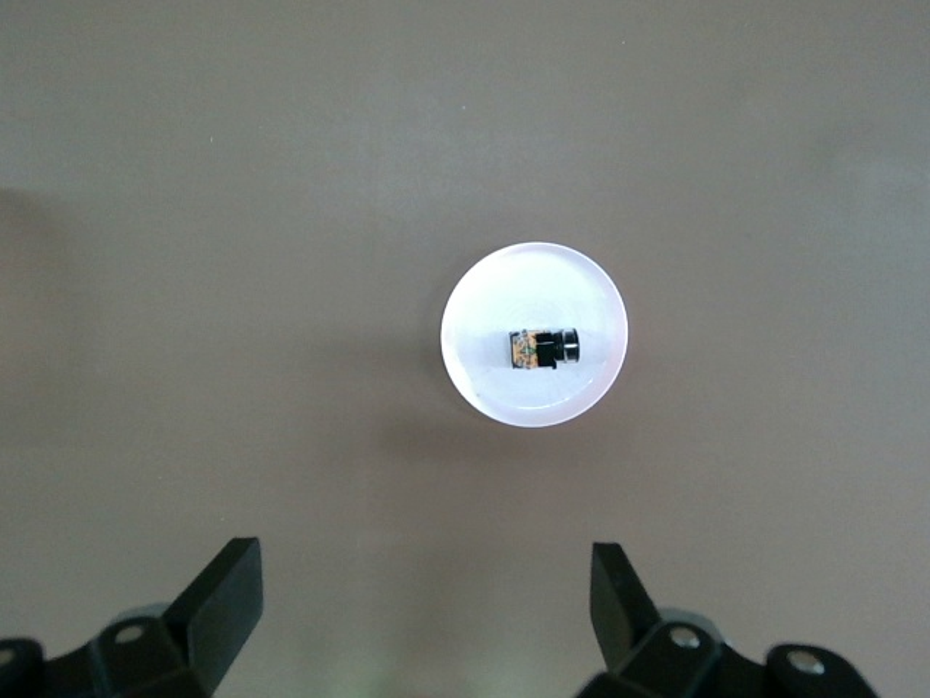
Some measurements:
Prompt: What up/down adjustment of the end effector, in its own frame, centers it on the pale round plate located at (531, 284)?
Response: 80 mm up

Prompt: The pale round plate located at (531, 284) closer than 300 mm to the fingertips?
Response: no

